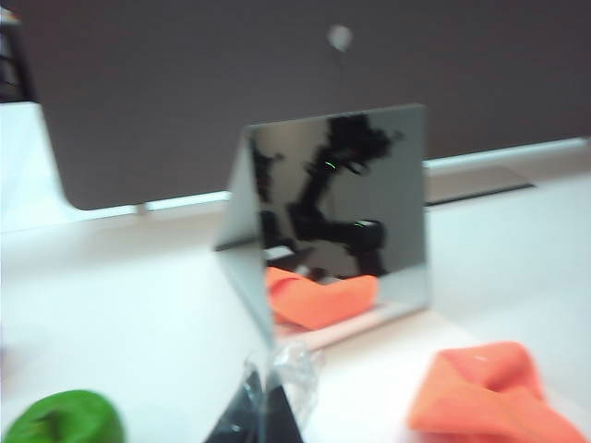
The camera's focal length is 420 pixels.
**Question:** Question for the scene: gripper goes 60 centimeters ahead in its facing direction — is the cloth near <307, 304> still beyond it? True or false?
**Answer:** False.

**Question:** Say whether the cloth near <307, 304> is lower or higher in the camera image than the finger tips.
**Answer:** Higher.

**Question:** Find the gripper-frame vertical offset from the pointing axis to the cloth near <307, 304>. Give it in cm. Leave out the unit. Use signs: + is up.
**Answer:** -19.1

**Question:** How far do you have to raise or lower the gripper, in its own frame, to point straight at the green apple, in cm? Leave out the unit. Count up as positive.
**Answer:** -17.2

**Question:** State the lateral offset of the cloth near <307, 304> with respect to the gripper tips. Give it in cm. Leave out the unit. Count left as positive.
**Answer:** -1.0

